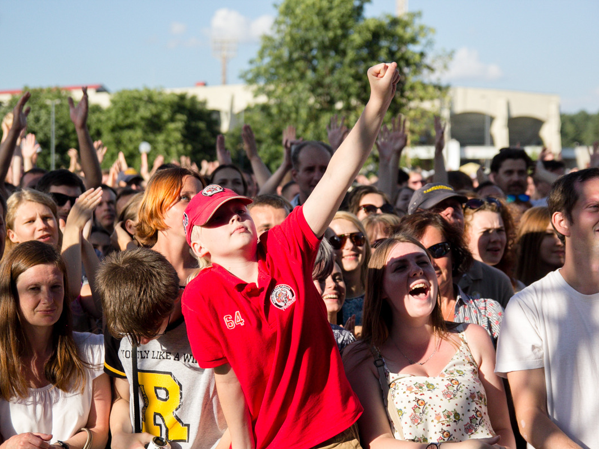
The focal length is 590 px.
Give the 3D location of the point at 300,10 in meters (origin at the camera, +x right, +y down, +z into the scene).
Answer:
(0.05, -10.34, 28.33)

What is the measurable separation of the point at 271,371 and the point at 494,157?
6.12 m

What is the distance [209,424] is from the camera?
2.66 meters

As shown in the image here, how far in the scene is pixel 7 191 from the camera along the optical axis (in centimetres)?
592

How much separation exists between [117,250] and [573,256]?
10.5ft

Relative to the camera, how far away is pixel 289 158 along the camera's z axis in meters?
7.07

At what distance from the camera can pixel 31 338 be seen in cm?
297

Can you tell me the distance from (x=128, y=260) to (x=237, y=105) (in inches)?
2230

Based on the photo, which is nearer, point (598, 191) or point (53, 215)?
point (598, 191)

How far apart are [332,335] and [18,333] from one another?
1.62 m

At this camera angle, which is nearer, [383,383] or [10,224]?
[383,383]

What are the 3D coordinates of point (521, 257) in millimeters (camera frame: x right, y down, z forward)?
(1805, 271, 4787)

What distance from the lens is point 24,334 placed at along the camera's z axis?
2.93 meters

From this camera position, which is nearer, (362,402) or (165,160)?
(362,402)

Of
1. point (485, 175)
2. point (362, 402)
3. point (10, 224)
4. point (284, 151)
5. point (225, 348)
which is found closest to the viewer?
point (225, 348)

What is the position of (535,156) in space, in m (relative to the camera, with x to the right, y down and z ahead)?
(18.30, -5.28, 45.68)

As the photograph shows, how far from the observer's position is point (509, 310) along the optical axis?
2.78m

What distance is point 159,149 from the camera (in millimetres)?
45718

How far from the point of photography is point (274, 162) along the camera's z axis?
1316 inches

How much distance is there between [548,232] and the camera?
464 centimetres

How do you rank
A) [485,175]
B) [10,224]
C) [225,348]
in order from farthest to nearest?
[485,175], [10,224], [225,348]

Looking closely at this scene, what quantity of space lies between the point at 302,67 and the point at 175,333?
27241 mm

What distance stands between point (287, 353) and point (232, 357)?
21 centimetres
